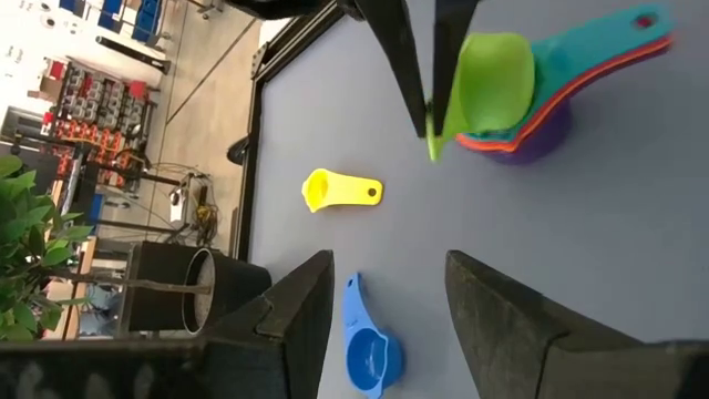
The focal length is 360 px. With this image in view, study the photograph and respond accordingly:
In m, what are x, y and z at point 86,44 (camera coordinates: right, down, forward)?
(-4.124, -2.405, 5.406)

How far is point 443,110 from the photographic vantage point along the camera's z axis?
169 mm

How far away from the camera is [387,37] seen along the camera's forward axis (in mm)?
158

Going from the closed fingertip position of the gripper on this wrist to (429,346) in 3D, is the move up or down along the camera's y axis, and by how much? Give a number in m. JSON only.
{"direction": "down", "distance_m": 0.113}

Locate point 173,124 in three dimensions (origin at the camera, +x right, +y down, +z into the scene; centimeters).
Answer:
(-264.2, -112.0, 511.5)

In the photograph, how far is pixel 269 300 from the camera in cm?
7.2

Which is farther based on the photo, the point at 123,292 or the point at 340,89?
the point at 123,292

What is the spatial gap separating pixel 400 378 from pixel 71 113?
6.42 metres

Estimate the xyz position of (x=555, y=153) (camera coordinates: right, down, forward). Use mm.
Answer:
(155, -39, 280)

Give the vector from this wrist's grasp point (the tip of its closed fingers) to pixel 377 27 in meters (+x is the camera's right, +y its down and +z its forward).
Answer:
(-0.001, -0.096, 0.048)

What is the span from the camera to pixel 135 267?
2450 millimetres

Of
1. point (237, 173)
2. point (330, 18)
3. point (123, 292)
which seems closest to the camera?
point (330, 18)

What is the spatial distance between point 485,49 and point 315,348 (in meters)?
0.23

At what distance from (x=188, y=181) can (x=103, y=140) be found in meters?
2.67

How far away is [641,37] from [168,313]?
2723 millimetres

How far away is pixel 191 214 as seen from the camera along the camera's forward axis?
349.7 centimetres

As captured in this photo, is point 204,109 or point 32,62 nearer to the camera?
point 204,109

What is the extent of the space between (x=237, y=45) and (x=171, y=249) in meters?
2.30

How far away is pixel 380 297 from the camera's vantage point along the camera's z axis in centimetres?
38.6

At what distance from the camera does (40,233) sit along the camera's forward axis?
1.217ft

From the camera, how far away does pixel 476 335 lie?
0.08 metres

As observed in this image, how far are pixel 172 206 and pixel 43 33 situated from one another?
380.2cm

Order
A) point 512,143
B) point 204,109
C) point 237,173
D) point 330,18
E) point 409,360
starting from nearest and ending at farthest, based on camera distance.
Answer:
1. point 512,143
2. point 409,360
3. point 330,18
4. point 237,173
5. point 204,109

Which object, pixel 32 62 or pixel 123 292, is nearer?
pixel 123 292

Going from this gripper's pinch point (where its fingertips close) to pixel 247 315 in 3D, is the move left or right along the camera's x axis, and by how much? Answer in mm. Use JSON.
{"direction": "left", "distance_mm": 30}

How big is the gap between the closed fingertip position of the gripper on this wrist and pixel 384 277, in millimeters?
284

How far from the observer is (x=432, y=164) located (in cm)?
37.0
